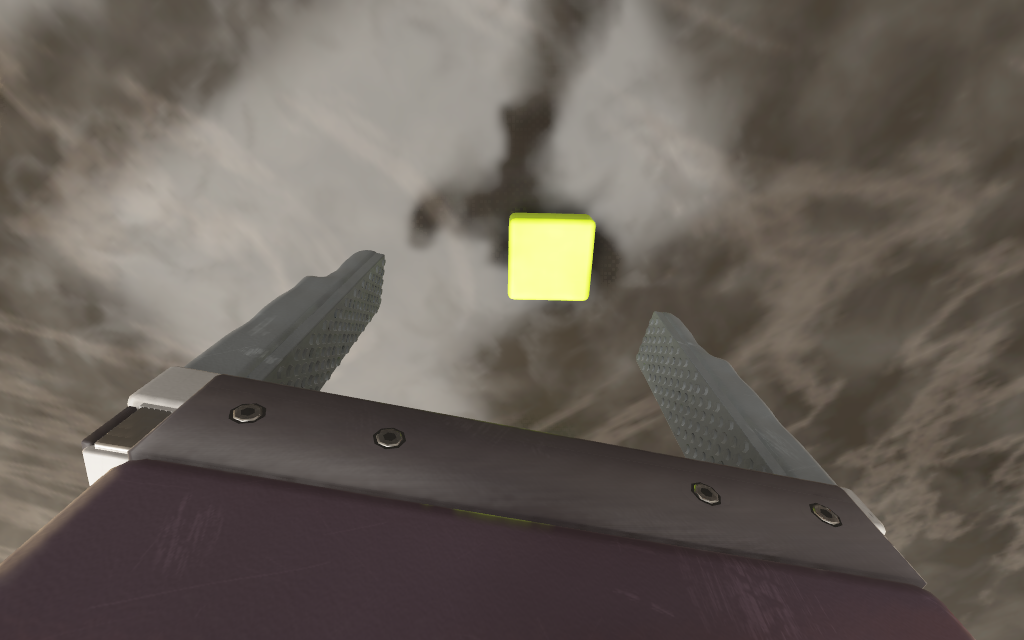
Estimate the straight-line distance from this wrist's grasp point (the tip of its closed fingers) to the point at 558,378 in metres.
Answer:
0.084

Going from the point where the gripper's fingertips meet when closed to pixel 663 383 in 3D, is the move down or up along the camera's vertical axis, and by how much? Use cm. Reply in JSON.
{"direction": "down", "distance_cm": 2.7}

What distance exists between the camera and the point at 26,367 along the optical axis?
254mm

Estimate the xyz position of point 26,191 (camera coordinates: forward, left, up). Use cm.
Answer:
(21.5, 23.4, 6.2)

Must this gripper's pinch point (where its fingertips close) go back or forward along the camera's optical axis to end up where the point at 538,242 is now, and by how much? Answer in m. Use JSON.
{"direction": "forward", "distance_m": 0.021}

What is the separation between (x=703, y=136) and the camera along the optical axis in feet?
0.671

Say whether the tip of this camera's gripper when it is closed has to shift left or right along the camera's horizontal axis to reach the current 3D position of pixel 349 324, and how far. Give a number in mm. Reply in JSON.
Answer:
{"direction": "left", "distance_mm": 54}

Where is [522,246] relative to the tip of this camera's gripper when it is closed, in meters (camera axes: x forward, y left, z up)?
(0.021, -0.003, 0.030)

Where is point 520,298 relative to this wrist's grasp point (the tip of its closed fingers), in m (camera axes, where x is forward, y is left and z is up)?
(0.032, -0.002, 0.006)

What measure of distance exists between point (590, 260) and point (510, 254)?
0.124 ft

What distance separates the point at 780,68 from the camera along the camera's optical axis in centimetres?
19.4

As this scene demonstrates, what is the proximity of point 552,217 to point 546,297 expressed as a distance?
1.50 inches

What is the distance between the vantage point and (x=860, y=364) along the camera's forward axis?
0.826 ft

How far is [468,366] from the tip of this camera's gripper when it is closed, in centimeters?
7.9

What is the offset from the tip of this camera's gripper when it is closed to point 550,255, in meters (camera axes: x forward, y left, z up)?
(0.023, -0.016, 0.026)

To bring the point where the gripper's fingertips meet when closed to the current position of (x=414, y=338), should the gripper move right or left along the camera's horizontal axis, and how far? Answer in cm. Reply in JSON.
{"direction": "left", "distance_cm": 5.6}

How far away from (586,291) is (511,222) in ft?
0.161

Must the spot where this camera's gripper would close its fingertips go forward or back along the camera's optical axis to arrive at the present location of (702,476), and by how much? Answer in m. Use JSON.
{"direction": "back", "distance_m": 0.111}

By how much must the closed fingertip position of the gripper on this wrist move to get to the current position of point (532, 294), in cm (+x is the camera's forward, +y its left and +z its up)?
(3.1, -0.8, 0.8)

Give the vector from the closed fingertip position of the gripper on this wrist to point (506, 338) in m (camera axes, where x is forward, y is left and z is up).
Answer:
(0.060, 0.005, -0.015)
